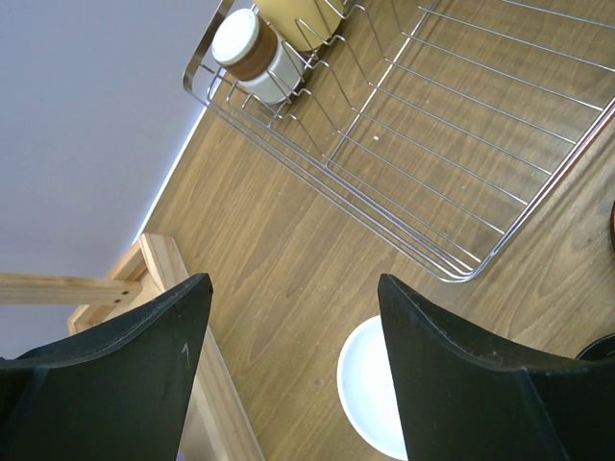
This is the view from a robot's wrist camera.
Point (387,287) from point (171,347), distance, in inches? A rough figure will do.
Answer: 3 in
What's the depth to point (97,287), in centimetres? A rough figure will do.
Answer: 54 cm
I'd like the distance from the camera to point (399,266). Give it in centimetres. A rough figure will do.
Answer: 39 cm
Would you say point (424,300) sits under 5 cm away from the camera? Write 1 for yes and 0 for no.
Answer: 0
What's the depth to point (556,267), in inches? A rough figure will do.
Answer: 12 in
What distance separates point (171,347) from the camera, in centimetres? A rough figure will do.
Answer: 11 cm
